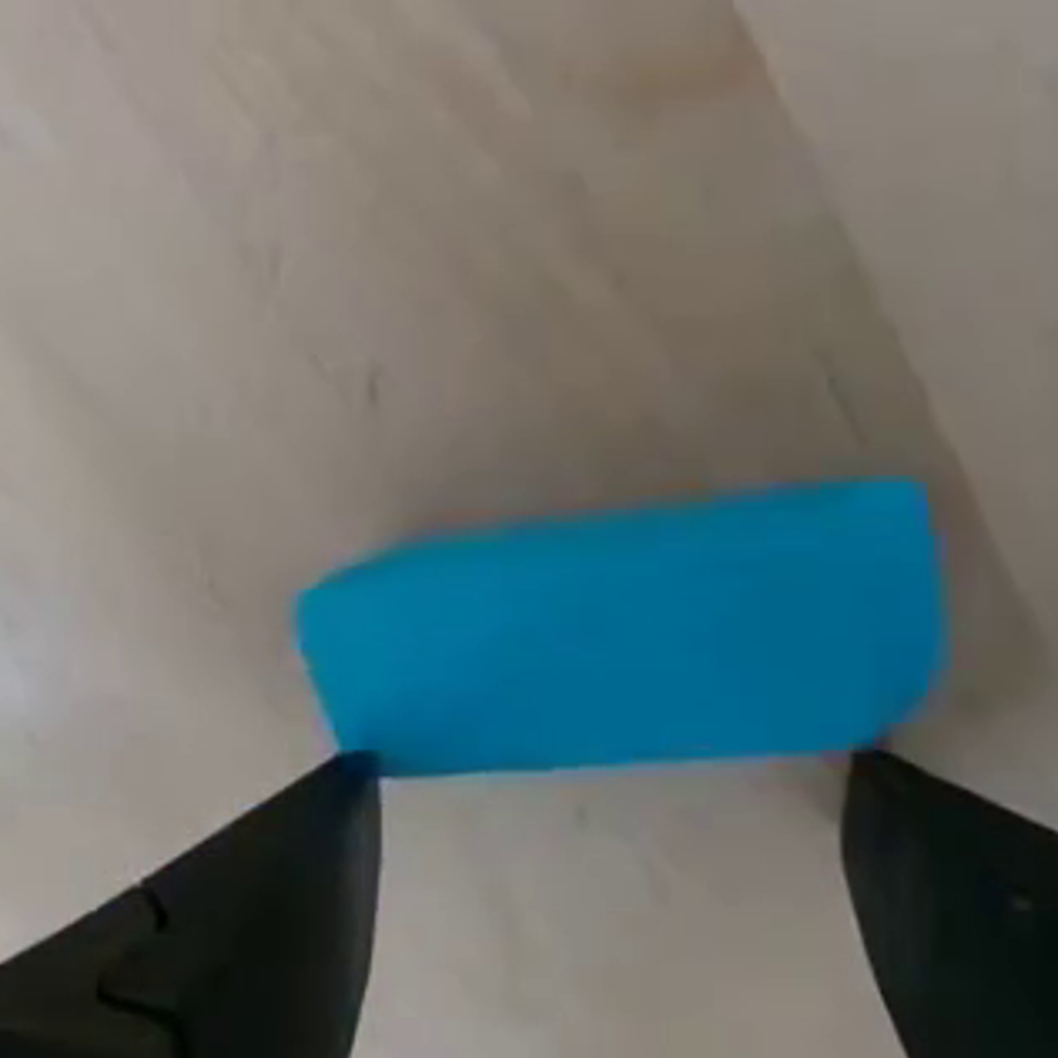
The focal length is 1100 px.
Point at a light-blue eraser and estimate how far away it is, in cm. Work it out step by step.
Location: (621, 627)
Edge pixels: (312, 678), (944, 604)
Apparent span = sqrt((944 - 312)^2 + (678 - 604)^2) = 636 px
Physical span: about 5.7 cm
Depth = focal length * physical span / apparent span = 1100 * 5.7 / 636 = 9.9 cm
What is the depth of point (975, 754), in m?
0.10
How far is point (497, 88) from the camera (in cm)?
9.1
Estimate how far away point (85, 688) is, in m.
0.14
